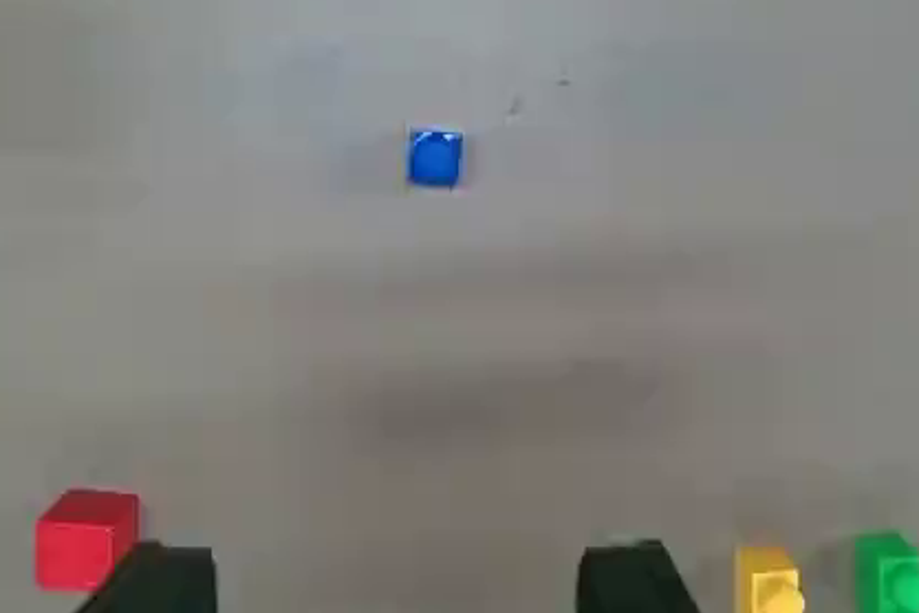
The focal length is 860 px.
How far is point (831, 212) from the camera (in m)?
0.558
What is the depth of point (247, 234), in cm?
55.5
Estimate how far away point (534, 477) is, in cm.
58.7
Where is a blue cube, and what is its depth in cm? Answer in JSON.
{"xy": [433, 151], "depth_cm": 50.9}
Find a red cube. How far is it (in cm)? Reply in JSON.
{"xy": [89, 530], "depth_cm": 53.7}
